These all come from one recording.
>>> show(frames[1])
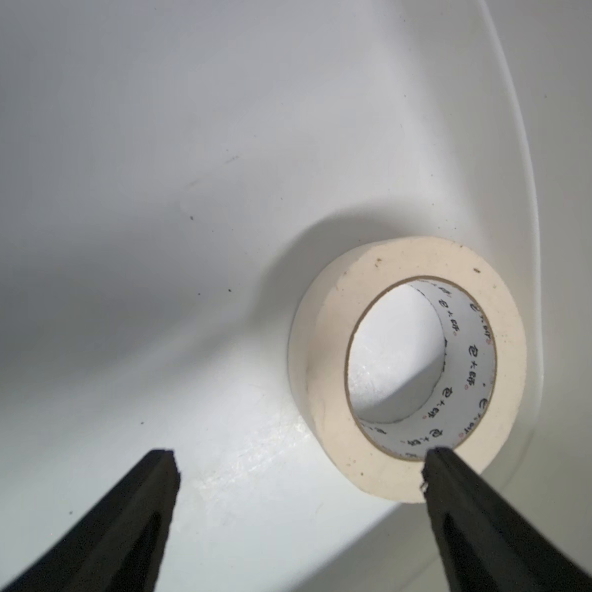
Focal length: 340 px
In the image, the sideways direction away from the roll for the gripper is left.
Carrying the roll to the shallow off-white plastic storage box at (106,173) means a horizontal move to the left in the frame.
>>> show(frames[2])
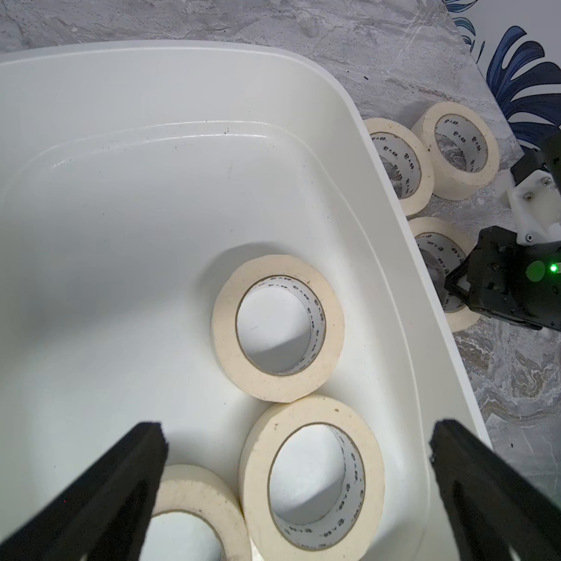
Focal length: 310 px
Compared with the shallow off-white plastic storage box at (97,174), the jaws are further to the right in the image.
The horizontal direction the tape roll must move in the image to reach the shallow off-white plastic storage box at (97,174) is left.
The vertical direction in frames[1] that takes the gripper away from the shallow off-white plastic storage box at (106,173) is down.
